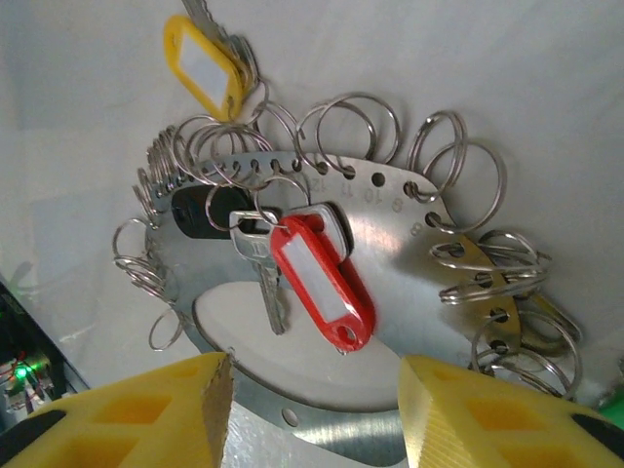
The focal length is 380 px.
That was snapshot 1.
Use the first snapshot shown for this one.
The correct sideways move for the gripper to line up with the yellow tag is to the left.
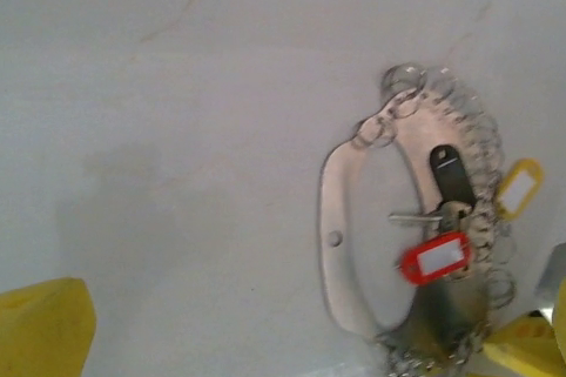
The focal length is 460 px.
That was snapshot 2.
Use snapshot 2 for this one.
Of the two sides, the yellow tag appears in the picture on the right.
